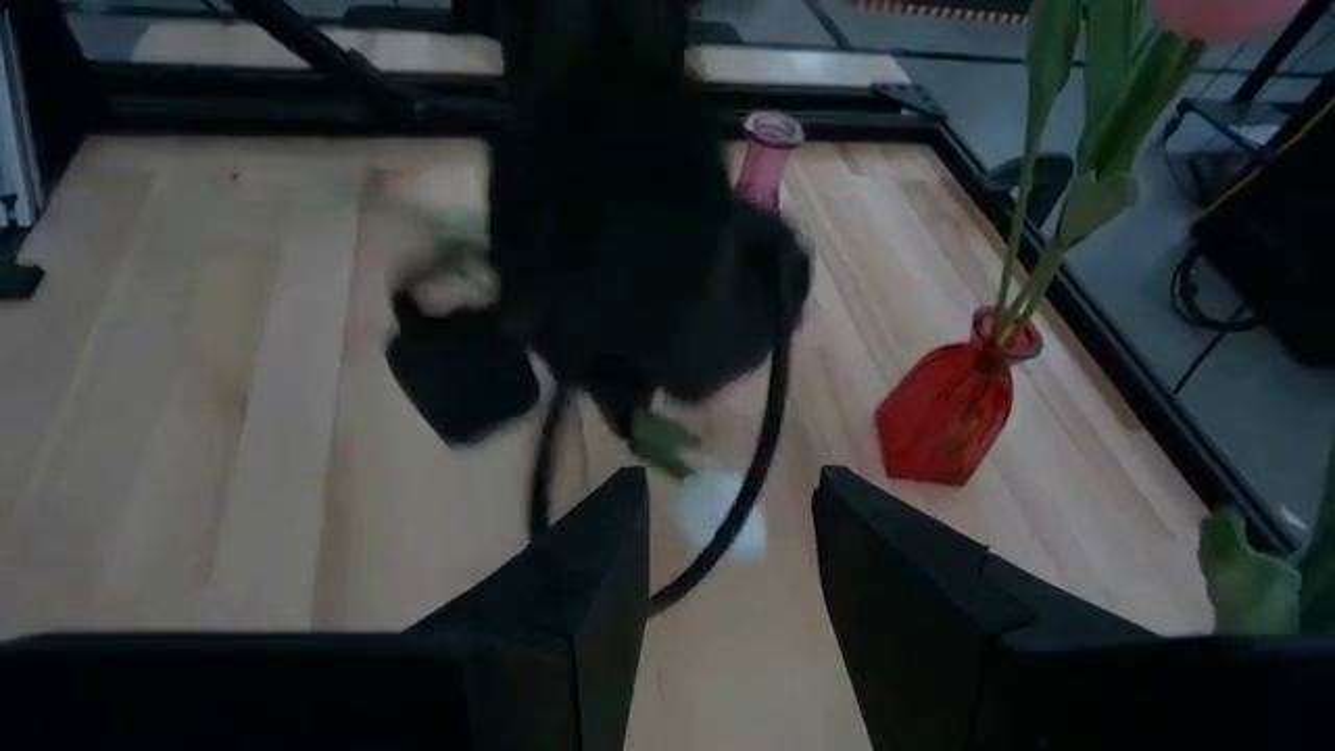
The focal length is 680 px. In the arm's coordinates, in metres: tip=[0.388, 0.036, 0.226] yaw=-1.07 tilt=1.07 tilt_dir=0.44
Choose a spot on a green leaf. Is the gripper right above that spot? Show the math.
Green leaf: at (1106, 197)
Where the gripper would land: below the picture
Gap right in the picture ≈ 0.130 m
Gap up in the picture ≈ 0.126 m
Picture right, in the arm's axes = (cos(yaw), sin(yaw)) = (cos(-1.07), sin(-1.07)) = (0.480, -0.877)
Picture up, in the arm's axes = (-sin(yaw), cos(yaw)) = (0.877, 0.480)
Move = gap right * picture right + gap up * picture up = 0.130 * (0.480, -0.877) + 0.126 * (0.877, 0.480) = (0.173, -0.054) m
Target = tip + move = (0.388, 0.036) + (0.173, -0.054) = (0.561, -0.018) m
Distance to move = sqrt(0.173^2 + (-0.054)^2) = 0.181 m
Lined up (within 0.02 m)? 0.181 >= 0.02, so no
